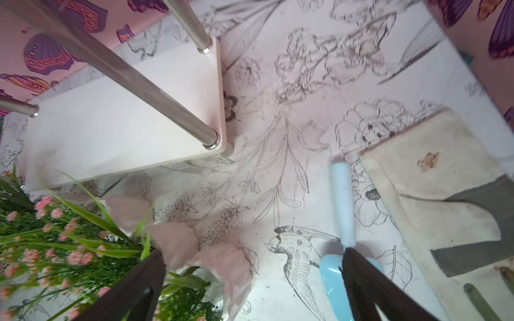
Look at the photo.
Is 39 centimeters more than the distance from the fingertips to the blue scoop at pixel 331,263? True or false?
=> True
How far is it, along the gripper's heading, from the fingertips to the metal leg at pixel 68,35 (cm)? Round it.
=> Roughly 6 centimeters
From the wrist camera, does the metal leg at pixel 68,35 show up left or right of the gripper?
=> Left
